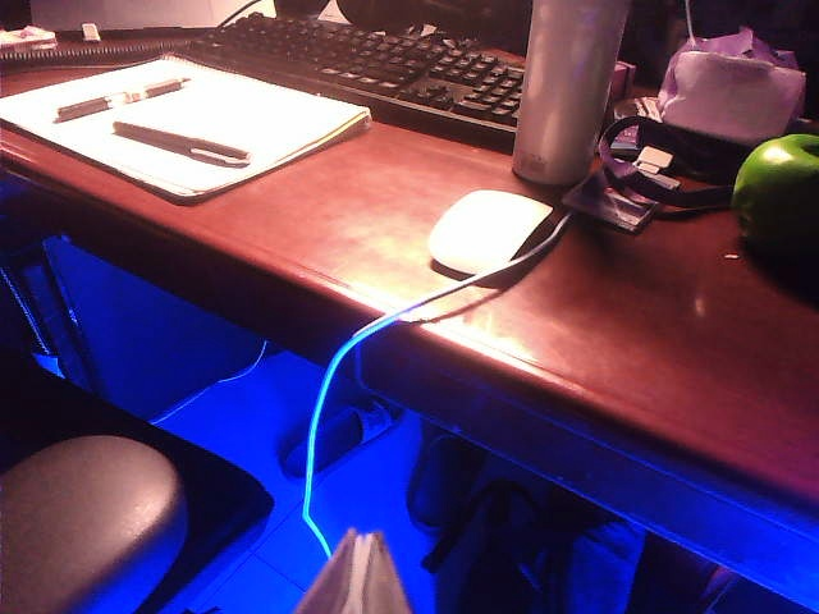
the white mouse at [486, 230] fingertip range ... 30.3 centimetres
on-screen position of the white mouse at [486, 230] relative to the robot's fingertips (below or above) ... above
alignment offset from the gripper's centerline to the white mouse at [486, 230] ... right 5.0 centimetres, down 6.0 centimetres
